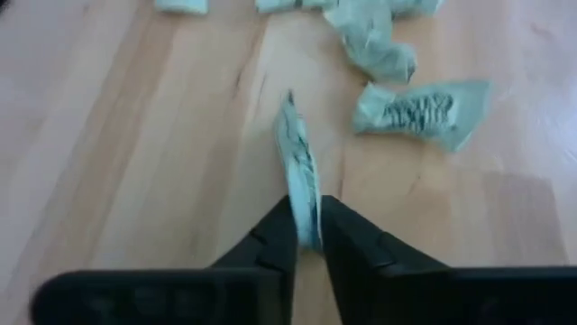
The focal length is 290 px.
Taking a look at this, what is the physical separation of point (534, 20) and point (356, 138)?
0.12 metres

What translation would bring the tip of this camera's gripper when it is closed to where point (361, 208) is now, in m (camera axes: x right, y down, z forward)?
(0.018, -0.001, 0.004)

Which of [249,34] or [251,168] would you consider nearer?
[251,168]

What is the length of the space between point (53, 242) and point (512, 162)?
183 millimetres

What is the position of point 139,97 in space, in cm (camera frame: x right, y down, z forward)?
(-6.7, -2.9, 13.3)

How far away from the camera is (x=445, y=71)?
5.53 inches

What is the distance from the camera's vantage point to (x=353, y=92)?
0.443 feet

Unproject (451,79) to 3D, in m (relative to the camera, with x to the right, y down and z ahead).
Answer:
(0.078, -0.039, 0.139)

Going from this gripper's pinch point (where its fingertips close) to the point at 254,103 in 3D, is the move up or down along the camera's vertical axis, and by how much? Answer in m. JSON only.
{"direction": "up", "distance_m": 0.044}

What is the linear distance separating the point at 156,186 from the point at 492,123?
0.479ft

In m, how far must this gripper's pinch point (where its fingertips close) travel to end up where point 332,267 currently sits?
0.02

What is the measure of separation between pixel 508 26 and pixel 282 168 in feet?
0.47

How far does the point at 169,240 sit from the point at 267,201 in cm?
3.9

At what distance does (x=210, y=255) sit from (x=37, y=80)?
118 millimetres

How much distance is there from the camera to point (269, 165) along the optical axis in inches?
4.73

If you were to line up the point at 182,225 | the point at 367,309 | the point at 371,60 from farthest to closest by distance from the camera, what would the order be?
the point at 371,60 > the point at 182,225 > the point at 367,309

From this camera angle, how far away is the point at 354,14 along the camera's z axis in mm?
141

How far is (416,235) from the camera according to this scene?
0.11 metres

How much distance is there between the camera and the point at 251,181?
11.7cm

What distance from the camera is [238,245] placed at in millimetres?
69

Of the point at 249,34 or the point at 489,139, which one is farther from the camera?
the point at 249,34

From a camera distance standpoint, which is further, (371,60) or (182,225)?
(371,60)

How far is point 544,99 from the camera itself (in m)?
0.14

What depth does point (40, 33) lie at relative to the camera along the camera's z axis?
14.8 centimetres

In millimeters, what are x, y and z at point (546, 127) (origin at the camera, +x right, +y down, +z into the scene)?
(115, -15, 129)

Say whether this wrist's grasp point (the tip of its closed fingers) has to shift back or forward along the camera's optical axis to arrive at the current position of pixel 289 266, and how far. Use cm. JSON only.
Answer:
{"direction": "back", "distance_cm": 3.5}

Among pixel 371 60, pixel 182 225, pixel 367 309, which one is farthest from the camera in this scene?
pixel 371 60
